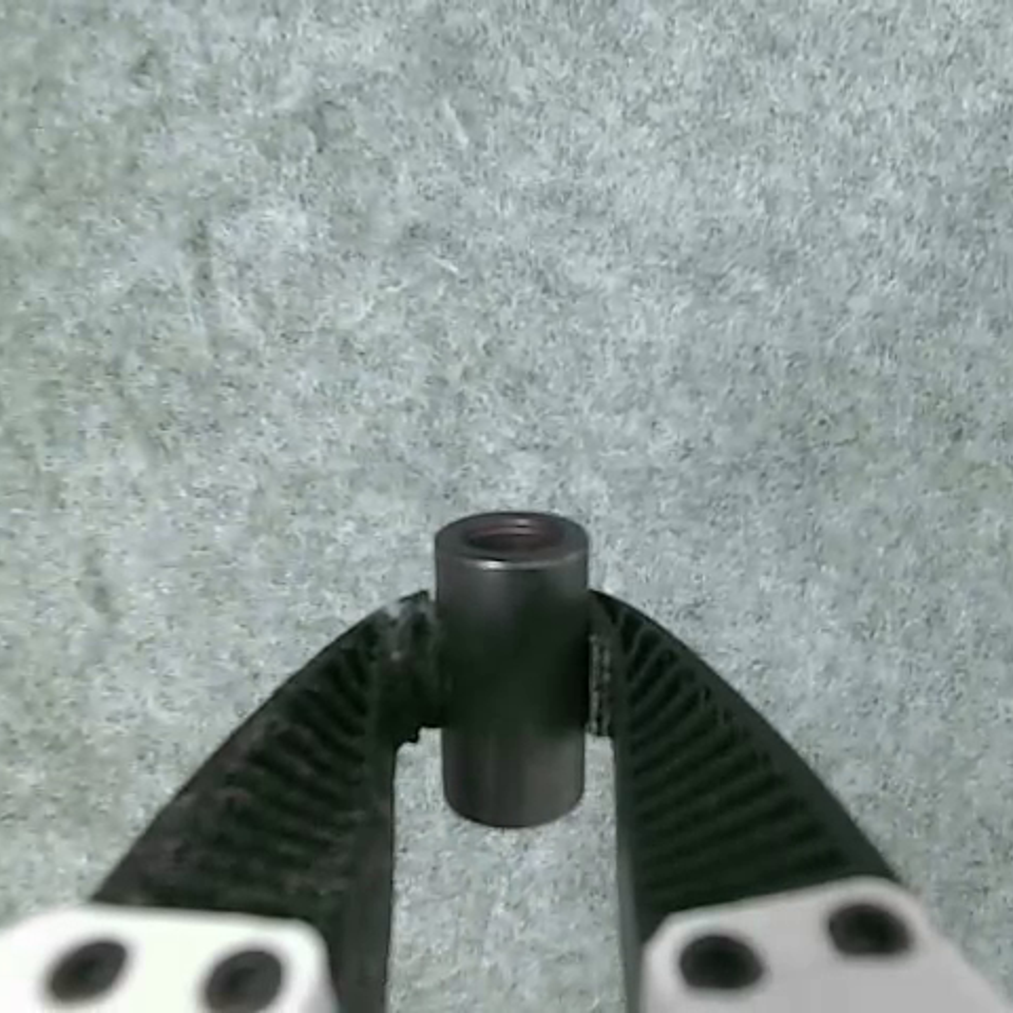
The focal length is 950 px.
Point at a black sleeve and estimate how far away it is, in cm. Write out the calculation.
Pixel: (513, 708)
Opposite edges: (513, 513), (513, 826)
Apparent size = 826 - 513 = 313 px
Real size ≈ 4.3 cm
Depth = focal length * real size / apparent size = 950 * 4.3 / 313 = 13.1 cm
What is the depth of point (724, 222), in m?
0.21
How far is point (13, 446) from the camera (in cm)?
19.4
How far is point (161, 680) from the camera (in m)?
0.21
